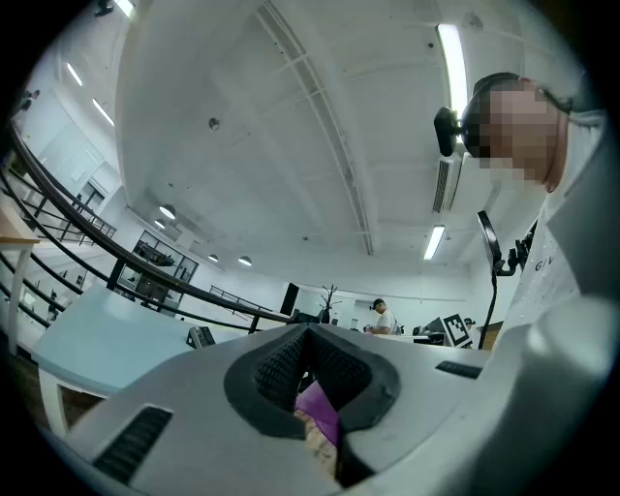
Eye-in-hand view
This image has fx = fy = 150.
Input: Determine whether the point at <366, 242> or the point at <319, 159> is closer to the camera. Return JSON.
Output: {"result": "point at <319, 159>"}
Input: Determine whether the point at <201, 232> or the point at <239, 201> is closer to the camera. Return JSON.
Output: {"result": "point at <239, 201>"}
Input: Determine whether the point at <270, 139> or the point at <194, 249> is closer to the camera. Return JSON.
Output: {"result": "point at <270, 139>"}
